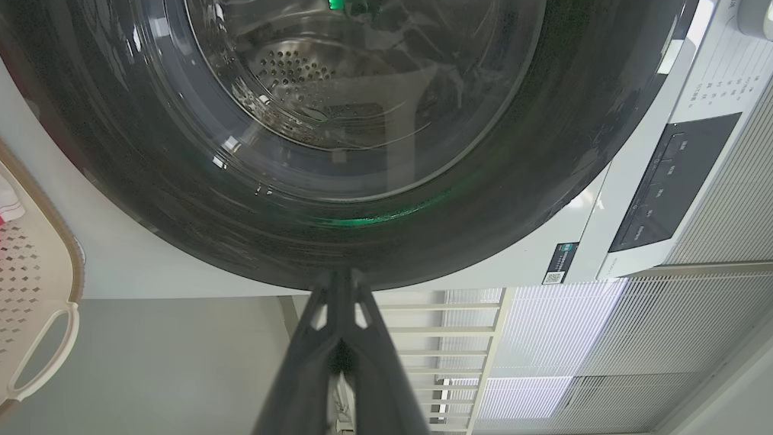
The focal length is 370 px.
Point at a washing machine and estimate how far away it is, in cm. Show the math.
Position in the image: (447, 121)
Edges: (41, 125), (742, 125)
Span in the image = 742 - 41 = 701 px
Actual span ~ 59.9 cm
Depth = focal length * actual span / span in the image = 370 * 59.9 / 701 = 31.6 cm
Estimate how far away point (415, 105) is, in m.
0.34
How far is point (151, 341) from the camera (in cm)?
77.8
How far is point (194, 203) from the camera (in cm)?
34.5
